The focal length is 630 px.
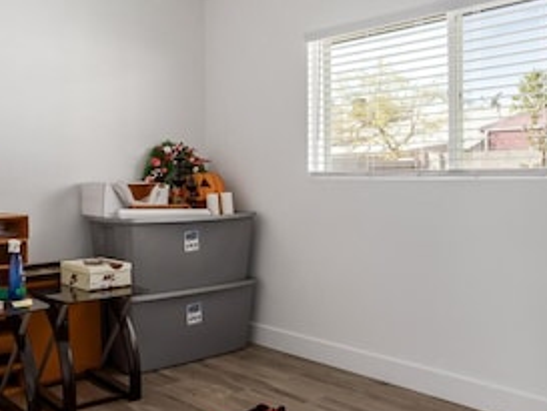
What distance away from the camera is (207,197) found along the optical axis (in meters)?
4.09

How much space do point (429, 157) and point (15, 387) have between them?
8.21ft

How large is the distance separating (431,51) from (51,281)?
240 centimetres

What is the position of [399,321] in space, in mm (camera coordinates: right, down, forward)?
(664, 619, 3473)

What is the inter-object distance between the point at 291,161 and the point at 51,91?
1554 millimetres

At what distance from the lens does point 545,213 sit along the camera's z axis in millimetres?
2894

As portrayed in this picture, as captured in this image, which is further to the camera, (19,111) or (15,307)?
(19,111)

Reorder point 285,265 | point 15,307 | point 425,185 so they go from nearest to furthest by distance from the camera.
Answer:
point 15,307
point 425,185
point 285,265

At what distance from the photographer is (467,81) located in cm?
320

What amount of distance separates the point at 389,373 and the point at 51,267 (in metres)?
1.98

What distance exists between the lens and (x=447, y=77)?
10.8 feet

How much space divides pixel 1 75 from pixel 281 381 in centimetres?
236

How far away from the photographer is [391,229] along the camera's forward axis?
3.49 metres

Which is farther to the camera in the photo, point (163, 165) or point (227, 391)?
point (163, 165)

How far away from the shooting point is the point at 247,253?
4.17 m

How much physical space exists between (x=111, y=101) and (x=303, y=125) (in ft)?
4.16

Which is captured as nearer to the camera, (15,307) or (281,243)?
(15,307)

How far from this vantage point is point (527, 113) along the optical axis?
2.97 m

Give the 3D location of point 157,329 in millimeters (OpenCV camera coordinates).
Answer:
(-690, 725, 3684)

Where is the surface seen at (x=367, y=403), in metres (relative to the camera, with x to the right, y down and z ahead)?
(0.45, 0.98, 3.20)

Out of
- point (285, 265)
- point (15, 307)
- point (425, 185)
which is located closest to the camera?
point (15, 307)

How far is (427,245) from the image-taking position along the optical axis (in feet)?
10.9

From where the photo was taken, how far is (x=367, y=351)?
3.63 meters
